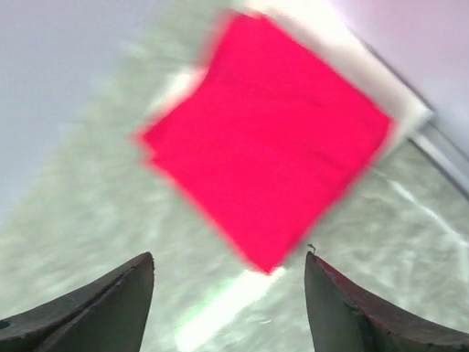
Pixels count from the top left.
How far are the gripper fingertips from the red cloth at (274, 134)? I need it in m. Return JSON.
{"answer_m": 0.266}

